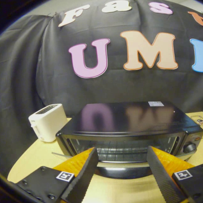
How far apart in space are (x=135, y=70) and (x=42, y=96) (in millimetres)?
755

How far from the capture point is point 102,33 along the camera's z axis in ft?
1.77

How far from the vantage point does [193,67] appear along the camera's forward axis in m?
0.45

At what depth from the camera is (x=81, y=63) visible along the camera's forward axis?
632 mm

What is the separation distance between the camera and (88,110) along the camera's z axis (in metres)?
0.33

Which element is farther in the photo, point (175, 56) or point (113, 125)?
point (175, 56)

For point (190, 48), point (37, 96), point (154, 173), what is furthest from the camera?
point (37, 96)

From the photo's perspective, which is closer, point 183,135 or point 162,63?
point 183,135

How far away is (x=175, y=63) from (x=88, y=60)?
545mm

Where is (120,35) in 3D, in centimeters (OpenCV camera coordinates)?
(8.2, -47.5, 51.9)

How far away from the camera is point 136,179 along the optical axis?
20.8 cm

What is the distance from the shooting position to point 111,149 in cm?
31.7

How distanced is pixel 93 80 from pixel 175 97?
0.56 meters

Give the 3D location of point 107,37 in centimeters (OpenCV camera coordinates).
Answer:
(0.5, -46.2, 54.3)

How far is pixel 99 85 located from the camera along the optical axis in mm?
654

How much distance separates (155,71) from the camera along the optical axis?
1.783 feet

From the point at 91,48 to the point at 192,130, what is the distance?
27.20 inches
